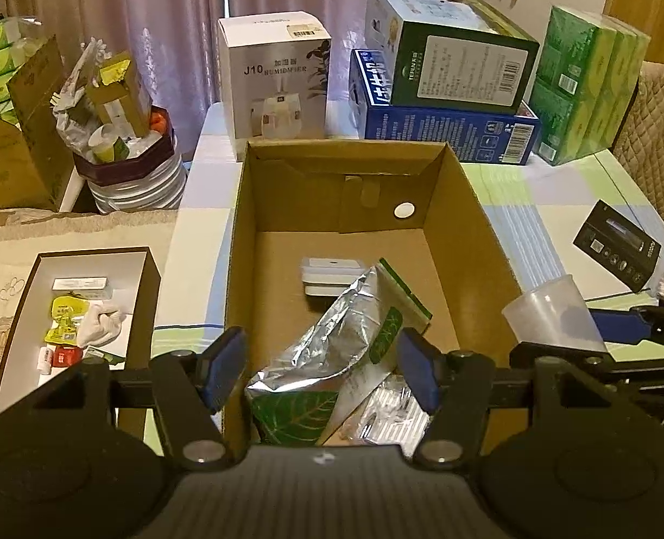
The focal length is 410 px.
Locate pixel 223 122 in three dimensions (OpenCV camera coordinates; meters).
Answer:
(-0.180, -0.241, 0.621)

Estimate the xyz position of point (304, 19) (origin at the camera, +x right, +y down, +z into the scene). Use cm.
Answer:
(-3.6, -34.2, 47.9)

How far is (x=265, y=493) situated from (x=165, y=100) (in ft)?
5.534

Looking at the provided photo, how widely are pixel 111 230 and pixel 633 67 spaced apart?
3.734ft

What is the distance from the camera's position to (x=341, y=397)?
0.321 m

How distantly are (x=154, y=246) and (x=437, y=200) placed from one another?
1.929 ft

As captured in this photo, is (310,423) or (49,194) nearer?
(310,423)

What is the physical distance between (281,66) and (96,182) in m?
0.751

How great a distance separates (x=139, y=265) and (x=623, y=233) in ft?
2.561

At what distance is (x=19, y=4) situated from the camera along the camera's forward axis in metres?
0.972

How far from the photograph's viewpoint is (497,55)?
456 mm

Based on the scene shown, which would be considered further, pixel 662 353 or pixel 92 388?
pixel 662 353

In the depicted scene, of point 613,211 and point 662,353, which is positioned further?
point 613,211

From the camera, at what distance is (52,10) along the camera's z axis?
103.3cm

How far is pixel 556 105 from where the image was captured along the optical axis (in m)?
0.554

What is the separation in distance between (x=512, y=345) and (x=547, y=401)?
0.242 m

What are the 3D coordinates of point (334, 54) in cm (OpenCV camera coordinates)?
(1.3, -80.8, 137.7)

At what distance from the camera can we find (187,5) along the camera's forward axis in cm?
117.3

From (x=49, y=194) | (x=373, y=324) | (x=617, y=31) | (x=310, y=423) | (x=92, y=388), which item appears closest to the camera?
(x=92, y=388)

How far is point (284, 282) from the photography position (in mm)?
434

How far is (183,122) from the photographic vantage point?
151.7 cm

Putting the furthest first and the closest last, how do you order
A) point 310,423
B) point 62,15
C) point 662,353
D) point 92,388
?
1. point 62,15
2. point 662,353
3. point 310,423
4. point 92,388

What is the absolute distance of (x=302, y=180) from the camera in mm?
420
